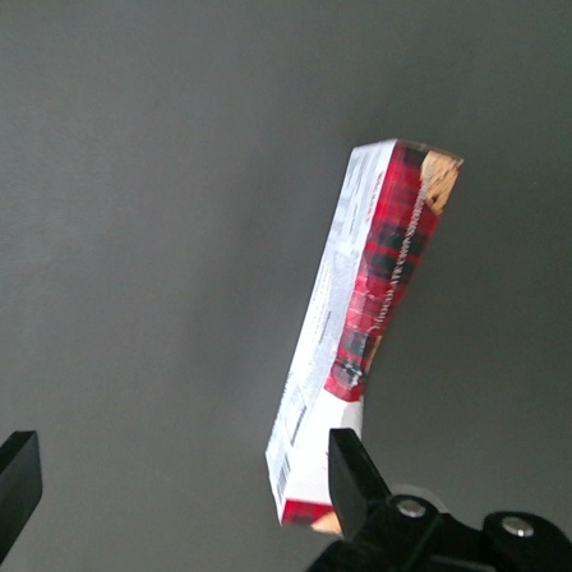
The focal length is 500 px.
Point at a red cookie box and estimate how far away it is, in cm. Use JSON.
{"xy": [368, 328], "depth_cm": 27.0}
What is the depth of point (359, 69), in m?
0.330
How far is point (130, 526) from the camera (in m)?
0.389
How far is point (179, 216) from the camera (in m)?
0.343
